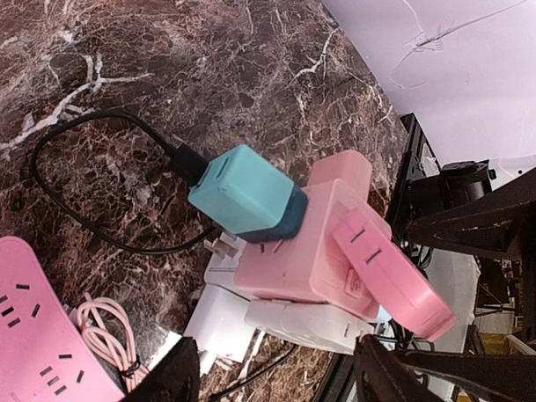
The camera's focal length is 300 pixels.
Rotate this image 180 degrees: would the blocky pink folding extension socket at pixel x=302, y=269 then appear lower than the teal charger? Answer in JSON.
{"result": "no"}

Plotting raw top-origin pixel (x, y) centers on a standard y-up chart, which point sits nearer the chart's bottom, the blocky pink folding extension socket or the teal charger? Answer in JSON.
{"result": "the teal charger"}

